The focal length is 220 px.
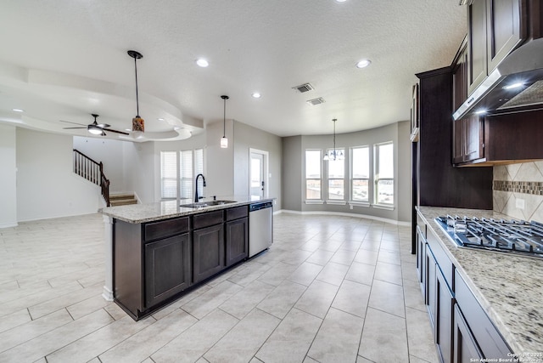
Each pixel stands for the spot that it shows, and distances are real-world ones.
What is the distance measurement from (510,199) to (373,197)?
14.6 ft

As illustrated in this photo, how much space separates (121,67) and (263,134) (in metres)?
4.25

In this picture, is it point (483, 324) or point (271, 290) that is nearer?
point (483, 324)

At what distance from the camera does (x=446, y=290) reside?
1288 millimetres

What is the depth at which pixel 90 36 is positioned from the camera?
2.34 meters

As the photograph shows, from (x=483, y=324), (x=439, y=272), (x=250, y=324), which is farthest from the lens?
(x=250, y=324)

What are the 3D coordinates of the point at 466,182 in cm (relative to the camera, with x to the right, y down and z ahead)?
(233, 1, 257)

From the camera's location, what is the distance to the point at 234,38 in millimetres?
2359

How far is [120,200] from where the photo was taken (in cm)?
842

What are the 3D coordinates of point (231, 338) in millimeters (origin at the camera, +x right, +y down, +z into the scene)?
(-332, 1295, 1774)

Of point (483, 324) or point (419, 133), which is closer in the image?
point (483, 324)

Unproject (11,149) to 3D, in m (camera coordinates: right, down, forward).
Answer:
(-6.87, -0.85, 5.68)

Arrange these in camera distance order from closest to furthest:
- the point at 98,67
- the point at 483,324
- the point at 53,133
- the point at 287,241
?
the point at 483,324, the point at 98,67, the point at 287,241, the point at 53,133

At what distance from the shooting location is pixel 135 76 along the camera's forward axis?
3.26 metres

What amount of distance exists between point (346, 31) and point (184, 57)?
1.94 m

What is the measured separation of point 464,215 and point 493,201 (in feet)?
2.28

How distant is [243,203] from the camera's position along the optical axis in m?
3.24

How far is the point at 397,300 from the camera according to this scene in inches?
91.2

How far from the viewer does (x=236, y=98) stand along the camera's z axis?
4105mm

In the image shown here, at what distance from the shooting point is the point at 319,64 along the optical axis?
288cm

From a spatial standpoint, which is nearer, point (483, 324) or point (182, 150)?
point (483, 324)

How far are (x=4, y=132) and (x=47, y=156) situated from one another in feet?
4.51

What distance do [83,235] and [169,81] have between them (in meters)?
4.20
